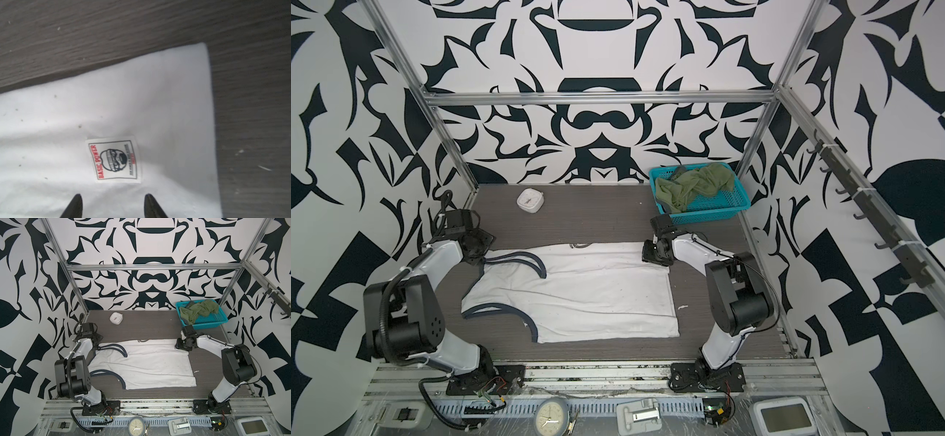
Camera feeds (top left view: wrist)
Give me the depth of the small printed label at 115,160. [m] Around 0.119 meters
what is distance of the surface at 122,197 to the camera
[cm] Around 12.4 centimeters
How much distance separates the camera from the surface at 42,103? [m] Around 0.114 meters
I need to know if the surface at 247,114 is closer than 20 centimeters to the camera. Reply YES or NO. YES
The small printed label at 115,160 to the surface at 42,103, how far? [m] Around 0.080 meters
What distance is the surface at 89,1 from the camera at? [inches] Around 4.2 inches
